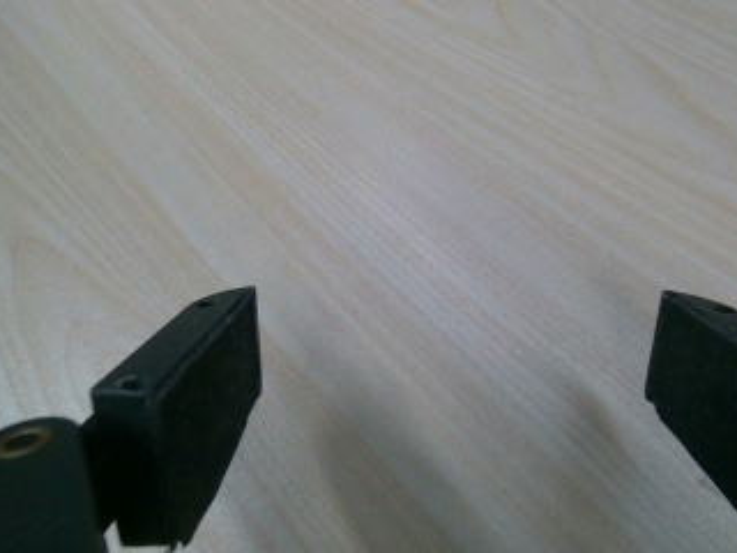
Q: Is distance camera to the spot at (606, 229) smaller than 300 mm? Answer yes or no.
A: Yes.
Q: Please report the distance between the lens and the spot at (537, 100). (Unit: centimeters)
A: I'd say 15.9 cm.
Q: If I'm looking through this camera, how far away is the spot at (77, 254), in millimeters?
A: I'd say 150 mm.
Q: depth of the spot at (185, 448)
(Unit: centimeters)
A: Close to 6.9 cm.
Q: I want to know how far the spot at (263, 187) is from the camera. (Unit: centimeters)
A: 15.4 cm, roughly.
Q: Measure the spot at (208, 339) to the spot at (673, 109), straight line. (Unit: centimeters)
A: approx 15.5 cm
